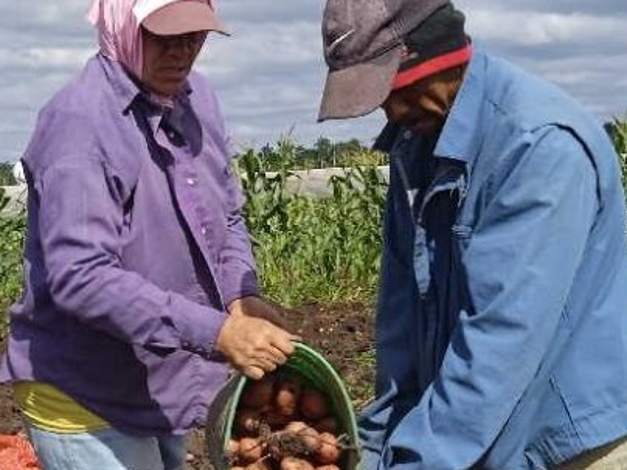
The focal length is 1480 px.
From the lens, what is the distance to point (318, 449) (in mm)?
2997

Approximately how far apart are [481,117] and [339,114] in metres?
0.27

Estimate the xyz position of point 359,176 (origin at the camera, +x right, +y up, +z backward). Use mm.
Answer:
(379, 491, -12369)

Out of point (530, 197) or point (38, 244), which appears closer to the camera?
point (530, 197)

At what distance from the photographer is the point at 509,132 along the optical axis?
8.50ft

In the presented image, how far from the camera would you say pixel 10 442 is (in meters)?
5.61

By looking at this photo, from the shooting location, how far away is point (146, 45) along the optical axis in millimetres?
3062

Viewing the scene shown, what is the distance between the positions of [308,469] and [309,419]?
0.49ft

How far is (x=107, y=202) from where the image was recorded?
9.61ft

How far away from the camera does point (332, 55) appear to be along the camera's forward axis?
2609 mm

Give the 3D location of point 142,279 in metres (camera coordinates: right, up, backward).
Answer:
(-0.34, -0.09, -2.92)

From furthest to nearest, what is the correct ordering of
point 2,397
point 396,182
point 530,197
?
1. point 2,397
2. point 396,182
3. point 530,197

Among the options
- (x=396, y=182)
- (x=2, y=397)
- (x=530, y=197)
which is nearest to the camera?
(x=530, y=197)

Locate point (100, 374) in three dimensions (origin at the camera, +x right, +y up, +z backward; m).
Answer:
(-0.45, -0.29, -3.10)

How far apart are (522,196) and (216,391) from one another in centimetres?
103

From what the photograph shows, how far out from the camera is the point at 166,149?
316 centimetres

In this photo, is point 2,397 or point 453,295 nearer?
point 453,295

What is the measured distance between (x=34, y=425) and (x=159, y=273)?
16.9 inches

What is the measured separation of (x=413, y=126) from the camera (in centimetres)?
278

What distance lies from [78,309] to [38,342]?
29 cm

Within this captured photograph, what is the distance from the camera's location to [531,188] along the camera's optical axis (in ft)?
8.26

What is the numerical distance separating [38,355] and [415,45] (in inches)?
43.1

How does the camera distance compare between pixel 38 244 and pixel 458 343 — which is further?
pixel 38 244
